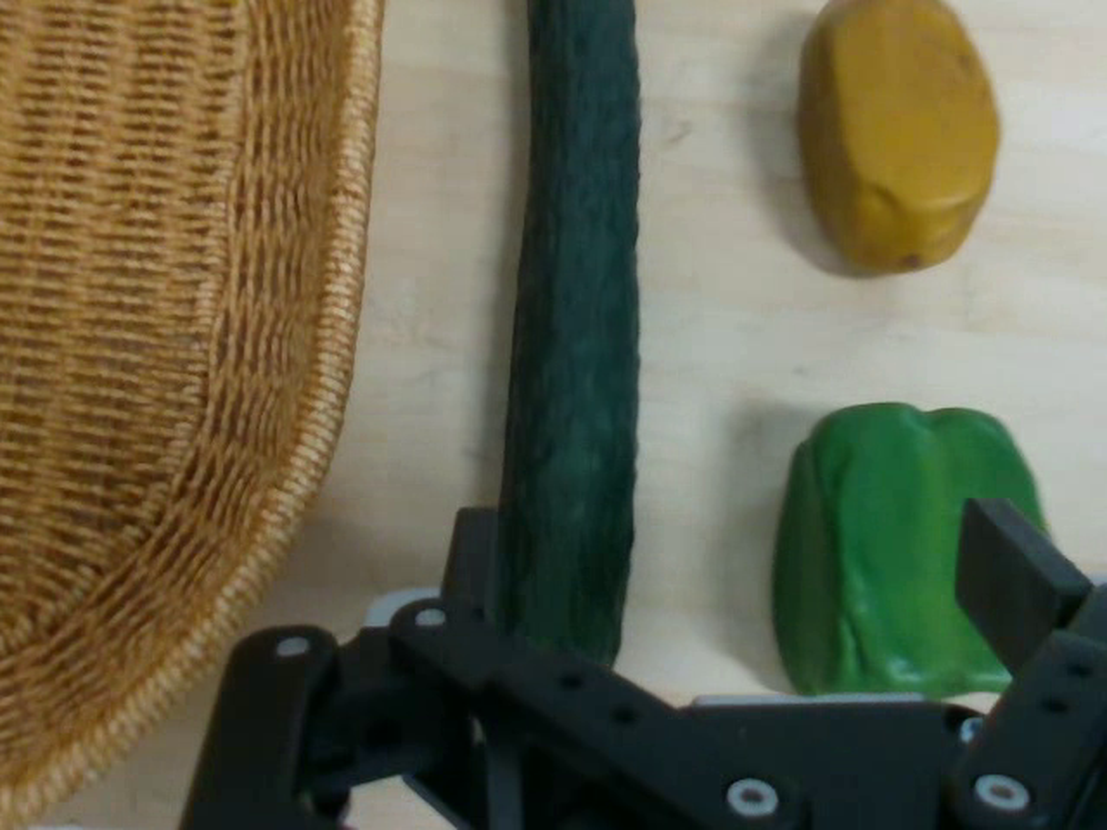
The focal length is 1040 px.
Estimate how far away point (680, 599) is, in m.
0.294
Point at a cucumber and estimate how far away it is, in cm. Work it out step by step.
Position in the image: (571, 398)
Opposite edges: (514, 329), (639, 334)
Span in pixels = √((639 - 514)² + (334 - 329)²) = 125 px
Actual span ≈ 3.4 cm
Distance from the camera = focal length × actual span / span in pixels = 1040 × 3.4 / 125 = 28.3 cm
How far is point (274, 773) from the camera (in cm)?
10.4
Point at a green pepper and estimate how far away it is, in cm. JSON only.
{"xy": [900, 545], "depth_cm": 24.9}
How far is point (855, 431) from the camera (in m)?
0.262
